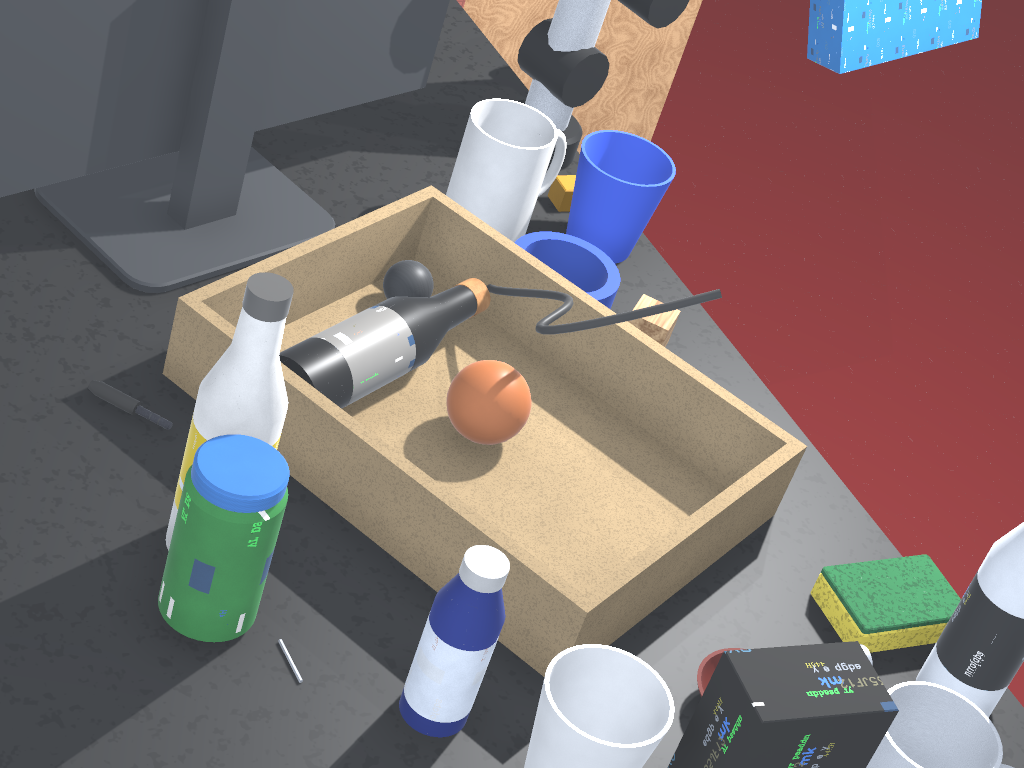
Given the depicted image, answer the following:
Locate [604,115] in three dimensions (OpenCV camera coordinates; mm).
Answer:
(154, -448, 3281)

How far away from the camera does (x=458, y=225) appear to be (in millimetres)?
1671

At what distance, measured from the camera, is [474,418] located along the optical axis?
1.513 m

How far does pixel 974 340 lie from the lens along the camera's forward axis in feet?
10.602

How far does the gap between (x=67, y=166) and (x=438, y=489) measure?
41.8 centimetres

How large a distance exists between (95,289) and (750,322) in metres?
1.673

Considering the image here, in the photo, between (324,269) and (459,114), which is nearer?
(324,269)

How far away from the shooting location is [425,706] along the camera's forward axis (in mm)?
1294

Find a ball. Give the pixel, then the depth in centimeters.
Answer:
[408, 280], 163.5 centimeters

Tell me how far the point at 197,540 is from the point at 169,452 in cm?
20.5

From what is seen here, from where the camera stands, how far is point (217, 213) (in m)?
1.673

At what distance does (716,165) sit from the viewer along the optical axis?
3.450 m

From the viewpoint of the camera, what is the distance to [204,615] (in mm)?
1296

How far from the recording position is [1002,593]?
4.536 feet

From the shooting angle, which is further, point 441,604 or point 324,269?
point 324,269

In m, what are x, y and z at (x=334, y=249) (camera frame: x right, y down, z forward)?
(-0.144, -0.109, 1.595)

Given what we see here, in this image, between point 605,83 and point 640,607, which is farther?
point 605,83

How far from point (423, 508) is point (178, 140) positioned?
0.426 m
